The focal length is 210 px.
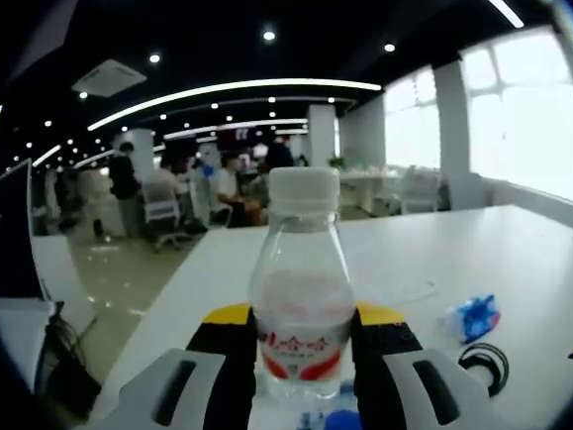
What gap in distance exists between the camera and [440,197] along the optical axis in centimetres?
201.7

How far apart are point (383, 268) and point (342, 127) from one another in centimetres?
600.4

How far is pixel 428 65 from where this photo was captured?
210.9cm

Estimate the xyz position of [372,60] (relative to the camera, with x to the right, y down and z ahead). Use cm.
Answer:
(150.8, -281.8, 282.6)

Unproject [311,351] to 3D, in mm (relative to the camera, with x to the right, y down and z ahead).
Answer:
(11, 65, 84)

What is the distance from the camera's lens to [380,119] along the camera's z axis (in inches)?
159.90

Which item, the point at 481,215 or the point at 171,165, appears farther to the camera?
the point at 171,165

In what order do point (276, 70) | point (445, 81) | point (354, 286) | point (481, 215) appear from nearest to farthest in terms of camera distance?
1. point (354, 286)
2. point (481, 215)
3. point (445, 81)
4. point (276, 70)

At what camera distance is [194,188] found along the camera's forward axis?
9.927 feet

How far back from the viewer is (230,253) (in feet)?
2.294

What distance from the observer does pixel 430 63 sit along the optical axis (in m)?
2.016

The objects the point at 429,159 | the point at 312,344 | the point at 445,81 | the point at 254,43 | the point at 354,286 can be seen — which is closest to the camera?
the point at 312,344

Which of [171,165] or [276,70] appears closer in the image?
[171,165]

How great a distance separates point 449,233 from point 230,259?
878 mm

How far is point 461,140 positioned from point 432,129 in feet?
2.310

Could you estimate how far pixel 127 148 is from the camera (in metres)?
2.368

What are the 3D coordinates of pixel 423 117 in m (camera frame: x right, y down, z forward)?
(2.242, -1.640, 2.676)

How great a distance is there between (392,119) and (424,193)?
92.46 inches

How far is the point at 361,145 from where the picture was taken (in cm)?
515.0

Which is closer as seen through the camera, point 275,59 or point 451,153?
point 451,153

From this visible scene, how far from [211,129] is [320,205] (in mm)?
6135

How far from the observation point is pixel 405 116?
10.401 ft

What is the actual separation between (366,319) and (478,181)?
1.767 m
